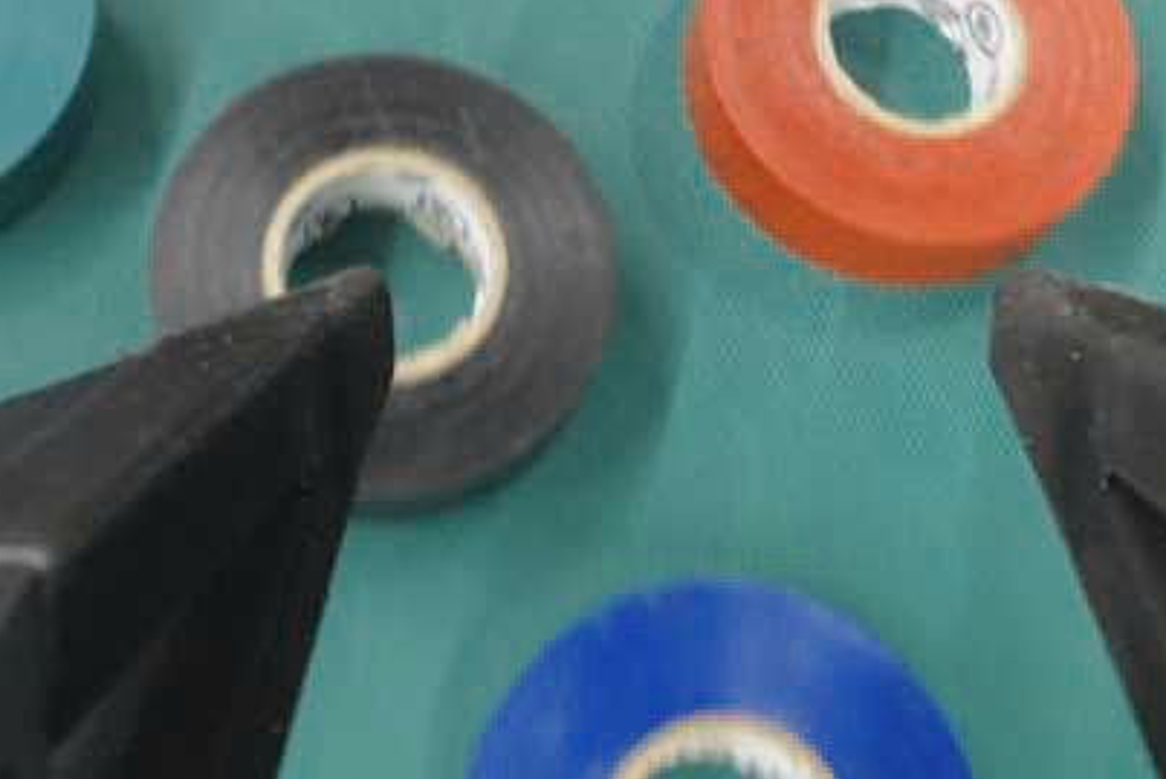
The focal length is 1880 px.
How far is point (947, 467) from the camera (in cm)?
30.2
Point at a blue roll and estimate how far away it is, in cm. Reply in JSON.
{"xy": [747, 679], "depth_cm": 26.7}
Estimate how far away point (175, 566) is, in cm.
10.5
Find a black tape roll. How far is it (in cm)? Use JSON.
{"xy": [418, 137], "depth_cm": 29.2}
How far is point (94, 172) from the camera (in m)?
0.30
